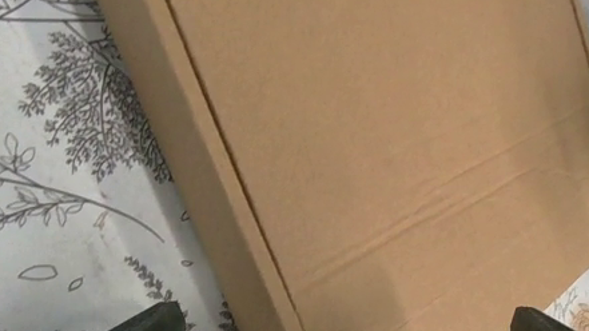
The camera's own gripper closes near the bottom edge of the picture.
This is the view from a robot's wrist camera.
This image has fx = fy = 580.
(1) Fingertips to the box at <361, 59>, what's the distance, in cm? Round it. Answer in a sentence.
Solution: The box at <361, 59> is 8 centimetres away.
